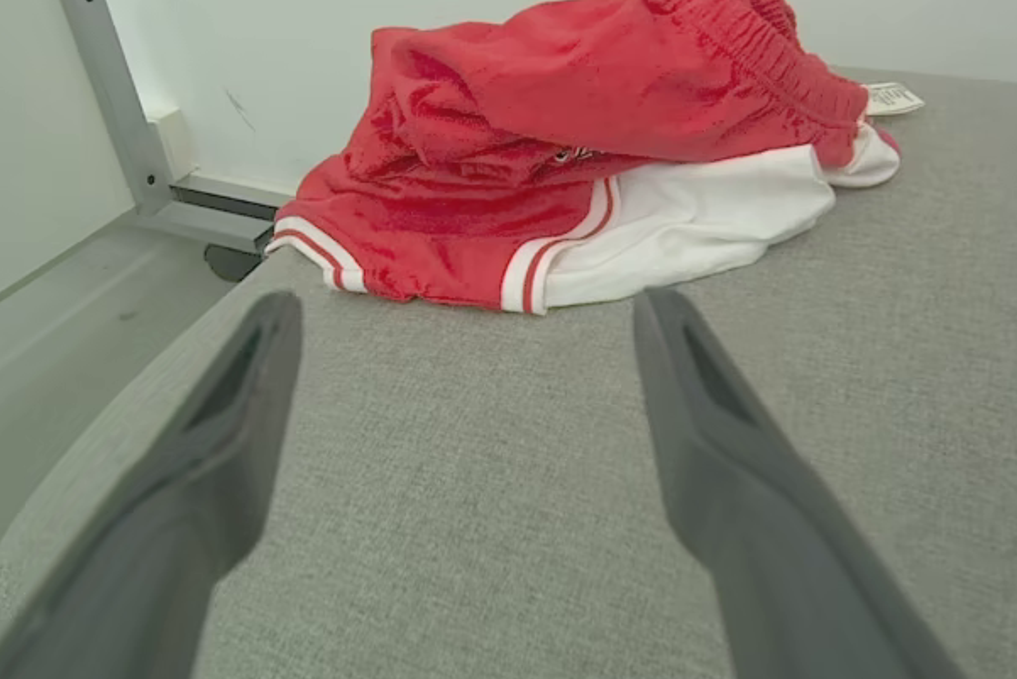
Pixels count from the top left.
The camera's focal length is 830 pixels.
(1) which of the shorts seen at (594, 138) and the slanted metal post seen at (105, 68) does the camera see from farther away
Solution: the slanted metal post
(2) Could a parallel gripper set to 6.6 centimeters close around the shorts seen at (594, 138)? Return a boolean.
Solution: false
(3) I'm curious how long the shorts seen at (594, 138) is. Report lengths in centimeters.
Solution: 27 centimeters
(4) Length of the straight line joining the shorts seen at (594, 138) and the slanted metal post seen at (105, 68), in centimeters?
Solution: 77 centimeters
